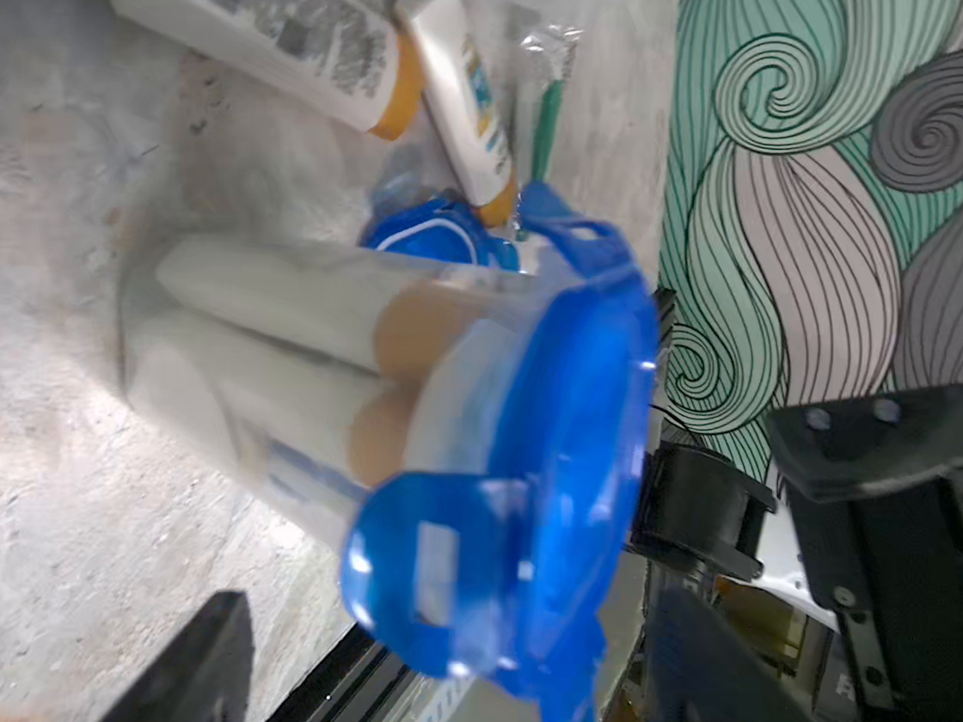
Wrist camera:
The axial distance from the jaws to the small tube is 8.4 inches.
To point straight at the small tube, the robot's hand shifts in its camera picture up.
